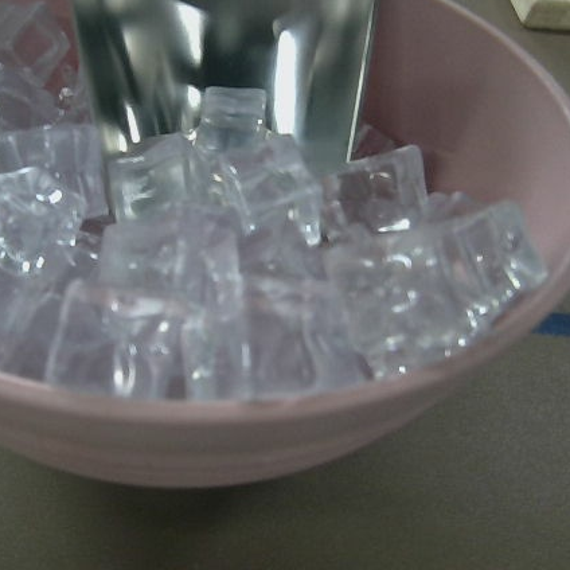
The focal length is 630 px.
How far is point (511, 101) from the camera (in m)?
0.188
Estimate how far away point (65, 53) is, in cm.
21.0
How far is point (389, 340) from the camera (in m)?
0.127
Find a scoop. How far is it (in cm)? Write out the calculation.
Location: (188, 8)
Opposite edges: (79, 49), (369, 49)
Size in the image = 369 − 79 = 290 px
Actual size ≈ 9.3 cm
Distance = focal length × actual size ÷ size in the image = 630 × 9.3 ÷ 290 = 20.2 cm
